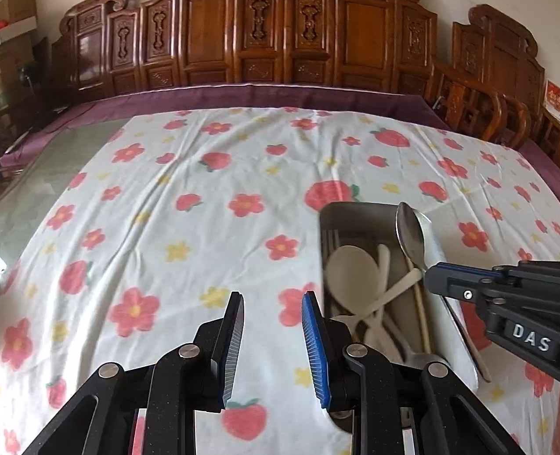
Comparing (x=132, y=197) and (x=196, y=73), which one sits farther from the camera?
(x=196, y=73)

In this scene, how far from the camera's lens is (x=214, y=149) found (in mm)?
437

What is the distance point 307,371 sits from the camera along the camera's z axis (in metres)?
0.202

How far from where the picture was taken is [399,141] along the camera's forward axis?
18.98 inches

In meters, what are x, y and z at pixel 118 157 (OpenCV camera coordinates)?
(-0.307, -0.135, 0.437)

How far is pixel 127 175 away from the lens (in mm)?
393

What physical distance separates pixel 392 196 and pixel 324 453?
12.85 inches

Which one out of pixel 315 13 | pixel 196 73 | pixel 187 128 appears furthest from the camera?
pixel 196 73

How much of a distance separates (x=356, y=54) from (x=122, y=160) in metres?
1.050

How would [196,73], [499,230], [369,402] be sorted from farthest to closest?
[196,73]
[499,230]
[369,402]

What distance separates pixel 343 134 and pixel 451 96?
73.2cm

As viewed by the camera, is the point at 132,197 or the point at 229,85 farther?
the point at 229,85

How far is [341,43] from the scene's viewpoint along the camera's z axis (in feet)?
3.147

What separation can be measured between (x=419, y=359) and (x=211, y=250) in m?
0.241

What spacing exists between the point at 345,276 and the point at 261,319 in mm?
84

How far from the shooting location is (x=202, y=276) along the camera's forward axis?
0.266 meters

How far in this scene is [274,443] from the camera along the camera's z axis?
15.8 centimetres

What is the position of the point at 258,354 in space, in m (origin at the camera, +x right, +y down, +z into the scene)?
(-0.018, 0.108, 0.213)

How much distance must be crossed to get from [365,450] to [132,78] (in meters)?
1.521

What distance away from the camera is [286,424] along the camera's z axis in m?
0.170

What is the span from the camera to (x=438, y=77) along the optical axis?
907mm

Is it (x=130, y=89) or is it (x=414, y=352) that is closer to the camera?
(x=414, y=352)

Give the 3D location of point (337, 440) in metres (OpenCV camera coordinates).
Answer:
(0.047, 0.166, 0.160)
